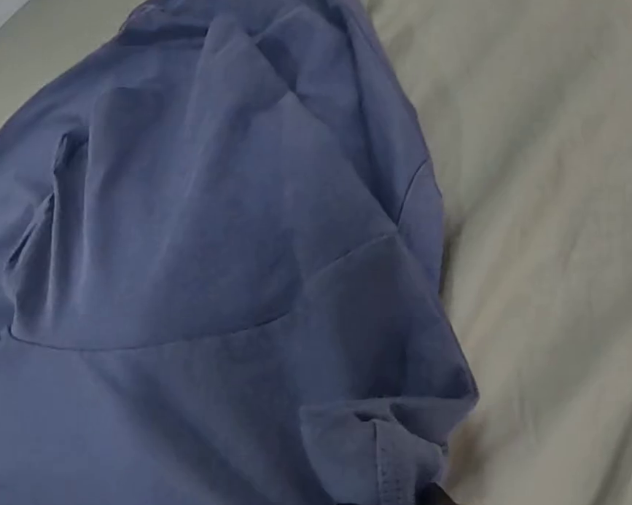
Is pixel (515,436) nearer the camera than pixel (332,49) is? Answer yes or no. yes
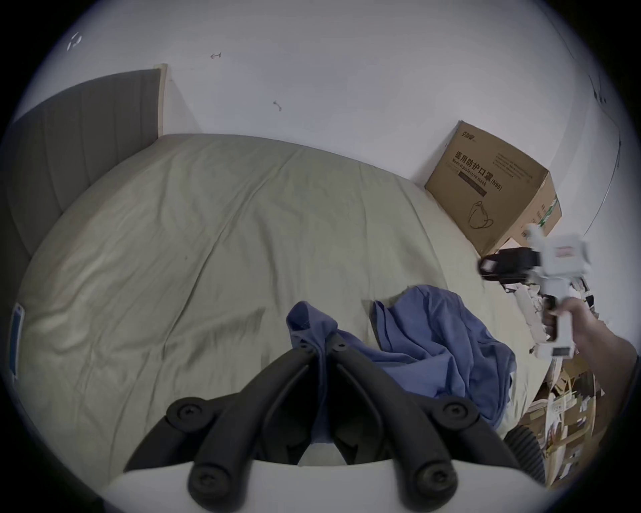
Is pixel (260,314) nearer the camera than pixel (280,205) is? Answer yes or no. yes
